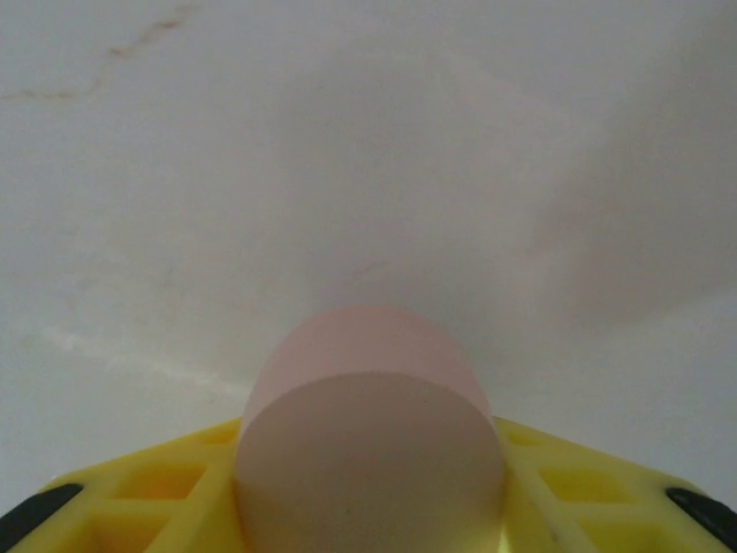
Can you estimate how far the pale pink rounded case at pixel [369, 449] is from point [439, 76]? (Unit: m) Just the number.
0.069
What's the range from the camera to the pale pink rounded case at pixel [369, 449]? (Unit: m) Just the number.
0.070
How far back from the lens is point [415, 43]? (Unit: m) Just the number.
0.085
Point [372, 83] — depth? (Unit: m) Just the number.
0.087
